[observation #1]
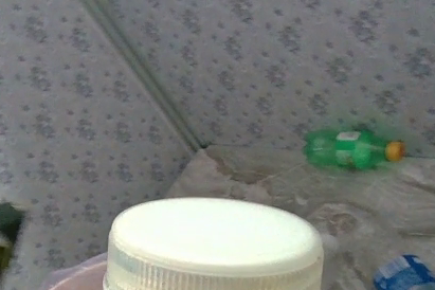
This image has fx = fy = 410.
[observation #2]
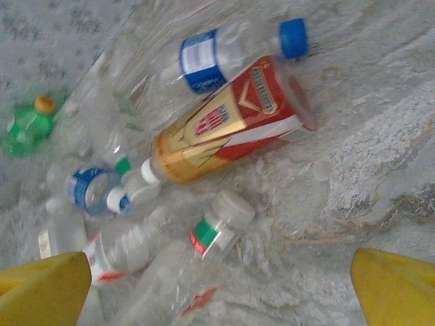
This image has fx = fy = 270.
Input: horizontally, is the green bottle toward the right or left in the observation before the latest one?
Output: Right
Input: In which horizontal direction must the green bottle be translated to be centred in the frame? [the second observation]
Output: Right
